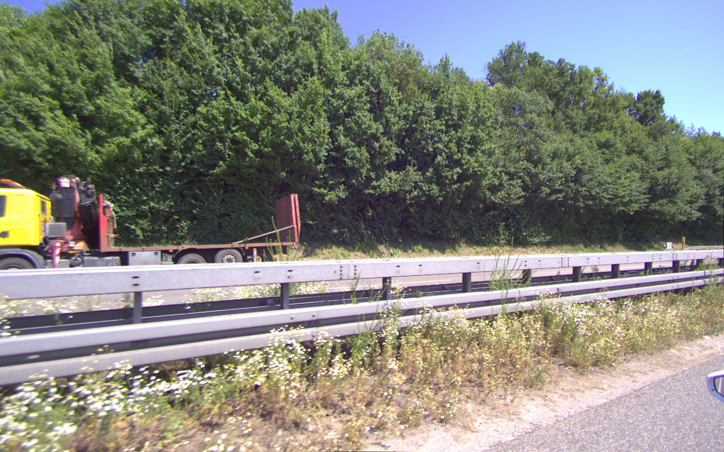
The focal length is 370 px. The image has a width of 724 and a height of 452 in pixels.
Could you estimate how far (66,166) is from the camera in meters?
20.5

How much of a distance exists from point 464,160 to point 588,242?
79.1ft

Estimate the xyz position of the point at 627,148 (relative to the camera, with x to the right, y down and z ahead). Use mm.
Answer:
(34396, -10105, 48569)

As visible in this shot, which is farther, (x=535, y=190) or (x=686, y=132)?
(x=686, y=132)

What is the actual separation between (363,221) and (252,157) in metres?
11.0

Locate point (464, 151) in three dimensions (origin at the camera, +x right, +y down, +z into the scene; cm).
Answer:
(854, -631, 3173)

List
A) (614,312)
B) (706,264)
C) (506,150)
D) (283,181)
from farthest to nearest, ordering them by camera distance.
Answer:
(506,150)
(283,181)
(706,264)
(614,312)

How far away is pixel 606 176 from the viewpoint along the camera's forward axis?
41231 millimetres

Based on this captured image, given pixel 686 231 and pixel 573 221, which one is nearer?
pixel 573 221

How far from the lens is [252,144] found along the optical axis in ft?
76.7

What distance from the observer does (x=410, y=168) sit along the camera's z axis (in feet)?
91.3

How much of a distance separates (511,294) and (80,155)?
2282cm

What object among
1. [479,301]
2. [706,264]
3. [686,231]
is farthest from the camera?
[686,231]

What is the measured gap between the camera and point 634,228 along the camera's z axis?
5200 centimetres

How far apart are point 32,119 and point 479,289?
2475cm

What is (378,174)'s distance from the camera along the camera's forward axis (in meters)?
28.2

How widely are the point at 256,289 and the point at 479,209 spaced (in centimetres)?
3415

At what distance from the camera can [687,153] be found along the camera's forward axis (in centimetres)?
5639

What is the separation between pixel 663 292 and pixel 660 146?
56.6m

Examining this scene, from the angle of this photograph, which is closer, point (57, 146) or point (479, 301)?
point (479, 301)

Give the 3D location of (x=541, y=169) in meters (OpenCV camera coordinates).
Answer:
(18.15, -5.81, 38.06)

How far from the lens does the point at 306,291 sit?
15.2 feet

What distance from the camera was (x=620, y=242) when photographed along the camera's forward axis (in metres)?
49.5
